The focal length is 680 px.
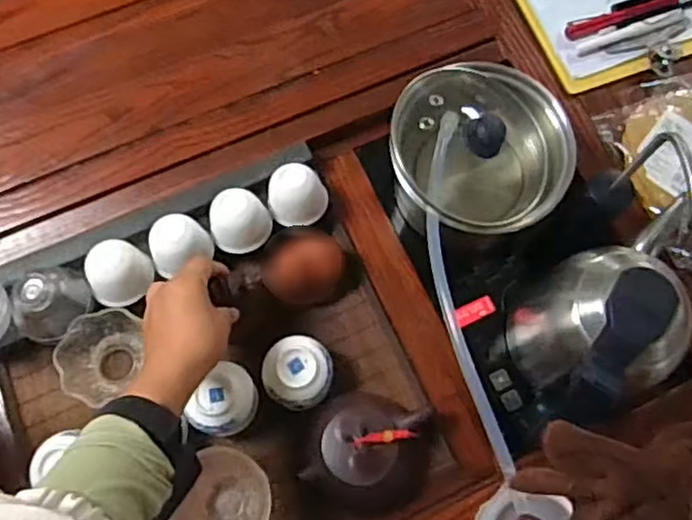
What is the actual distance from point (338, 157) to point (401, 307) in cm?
18.8

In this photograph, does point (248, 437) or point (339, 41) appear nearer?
point (248, 437)

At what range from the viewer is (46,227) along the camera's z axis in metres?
0.710

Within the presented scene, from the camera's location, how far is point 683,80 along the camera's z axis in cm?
73.4

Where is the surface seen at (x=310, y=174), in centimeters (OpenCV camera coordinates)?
(-3.6, -8.8, 68.9)

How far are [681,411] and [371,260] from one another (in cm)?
33.9

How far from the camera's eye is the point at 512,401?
0.694 metres

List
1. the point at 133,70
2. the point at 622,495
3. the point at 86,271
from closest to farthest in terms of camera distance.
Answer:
1. the point at 622,495
2. the point at 86,271
3. the point at 133,70

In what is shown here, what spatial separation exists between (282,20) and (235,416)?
0.447 metres

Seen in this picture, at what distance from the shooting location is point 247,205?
0.673 meters

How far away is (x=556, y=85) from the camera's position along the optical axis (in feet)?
2.463

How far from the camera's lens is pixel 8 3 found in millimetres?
769

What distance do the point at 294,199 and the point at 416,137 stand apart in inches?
5.81

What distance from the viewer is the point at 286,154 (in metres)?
0.719

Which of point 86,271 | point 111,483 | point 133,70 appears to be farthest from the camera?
point 133,70

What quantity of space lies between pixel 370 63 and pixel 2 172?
41.2 cm

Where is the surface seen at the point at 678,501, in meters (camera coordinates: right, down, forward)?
(0.174, 0.125, 0.355)

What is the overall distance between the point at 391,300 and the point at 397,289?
0.045ft

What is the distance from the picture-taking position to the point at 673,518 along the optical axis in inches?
13.89

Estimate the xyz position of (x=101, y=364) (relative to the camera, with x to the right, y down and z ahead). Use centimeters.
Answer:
(-23.6, 10.0, 66.4)

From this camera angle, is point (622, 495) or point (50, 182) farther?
point (50, 182)

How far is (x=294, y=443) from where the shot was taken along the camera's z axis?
0.676 meters
